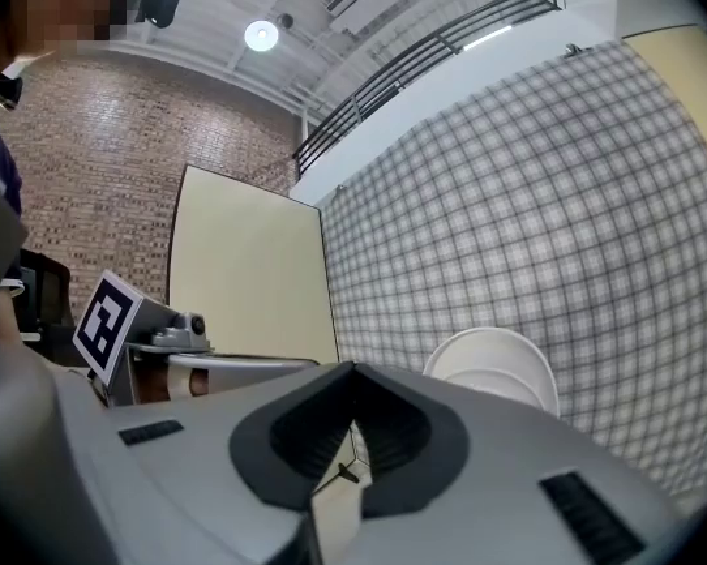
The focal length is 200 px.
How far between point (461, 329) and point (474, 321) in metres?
0.05

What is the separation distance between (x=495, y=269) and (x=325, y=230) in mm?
1010

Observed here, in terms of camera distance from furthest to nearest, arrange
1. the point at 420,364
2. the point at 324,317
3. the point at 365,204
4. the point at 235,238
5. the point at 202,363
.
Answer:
1. the point at 324,317
2. the point at 365,204
3. the point at 235,238
4. the point at 420,364
5. the point at 202,363

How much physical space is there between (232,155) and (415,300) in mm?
3074

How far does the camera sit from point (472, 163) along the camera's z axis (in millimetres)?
559

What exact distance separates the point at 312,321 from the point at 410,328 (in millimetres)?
570

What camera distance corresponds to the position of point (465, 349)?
43.6 cm

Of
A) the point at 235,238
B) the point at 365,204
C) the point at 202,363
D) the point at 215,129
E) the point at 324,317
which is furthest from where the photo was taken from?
the point at 215,129

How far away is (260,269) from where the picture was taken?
92.4 centimetres

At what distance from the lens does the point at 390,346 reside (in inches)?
34.09

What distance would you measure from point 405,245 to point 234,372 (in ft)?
2.53

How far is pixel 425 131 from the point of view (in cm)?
66.5

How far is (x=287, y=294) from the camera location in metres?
1.02

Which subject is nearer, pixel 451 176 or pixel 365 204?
pixel 451 176

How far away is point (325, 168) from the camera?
7.169 feet

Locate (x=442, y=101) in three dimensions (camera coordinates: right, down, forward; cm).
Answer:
(75.8, -149.1, 116.5)

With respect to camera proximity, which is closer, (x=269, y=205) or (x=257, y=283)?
(x=257, y=283)

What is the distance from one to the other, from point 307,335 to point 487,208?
102.1cm

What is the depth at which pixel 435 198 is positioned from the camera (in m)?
0.68

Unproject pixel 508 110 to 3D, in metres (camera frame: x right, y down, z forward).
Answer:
(0.557, -0.597, 0.437)

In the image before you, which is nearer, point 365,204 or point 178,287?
point 178,287

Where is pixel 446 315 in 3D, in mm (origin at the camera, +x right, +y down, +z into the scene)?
(333, 120, 666)

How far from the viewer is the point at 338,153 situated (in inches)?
79.88
